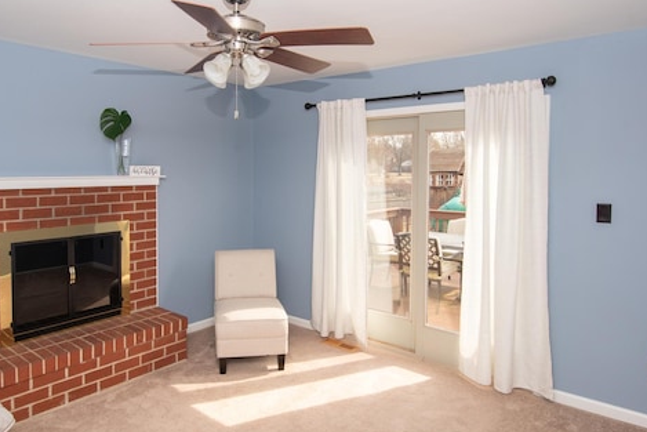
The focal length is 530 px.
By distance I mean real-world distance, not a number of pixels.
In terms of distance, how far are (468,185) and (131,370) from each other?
9.01 feet

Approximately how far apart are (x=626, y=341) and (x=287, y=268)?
2856 mm

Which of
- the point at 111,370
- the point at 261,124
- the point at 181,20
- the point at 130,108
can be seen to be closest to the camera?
the point at 181,20

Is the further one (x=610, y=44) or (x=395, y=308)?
(x=395, y=308)

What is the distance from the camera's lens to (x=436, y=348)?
4177mm

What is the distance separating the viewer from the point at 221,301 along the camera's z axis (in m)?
4.27

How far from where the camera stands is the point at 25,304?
3489 millimetres

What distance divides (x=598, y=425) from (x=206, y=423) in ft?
7.75

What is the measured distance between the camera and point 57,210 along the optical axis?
3.65m

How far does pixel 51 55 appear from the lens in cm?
359

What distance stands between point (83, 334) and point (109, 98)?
1.80 meters

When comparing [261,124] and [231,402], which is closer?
[231,402]

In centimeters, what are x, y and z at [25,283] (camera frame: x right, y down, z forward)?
(-208, 47, 350)

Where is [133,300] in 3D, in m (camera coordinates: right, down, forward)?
(-1.58, 0.70, 4.22)

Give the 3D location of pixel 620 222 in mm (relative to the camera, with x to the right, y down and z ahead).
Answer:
(1780, 47, 3332)

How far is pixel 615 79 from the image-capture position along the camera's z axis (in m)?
3.32

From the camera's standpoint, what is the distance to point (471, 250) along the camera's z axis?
3812mm

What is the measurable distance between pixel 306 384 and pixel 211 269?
68.7 inches

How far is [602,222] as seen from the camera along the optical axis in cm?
339

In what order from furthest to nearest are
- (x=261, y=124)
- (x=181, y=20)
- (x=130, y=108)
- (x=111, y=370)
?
(x=261, y=124), (x=130, y=108), (x=111, y=370), (x=181, y=20)

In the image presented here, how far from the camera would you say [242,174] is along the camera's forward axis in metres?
5.25

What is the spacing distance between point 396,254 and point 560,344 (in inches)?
54.1
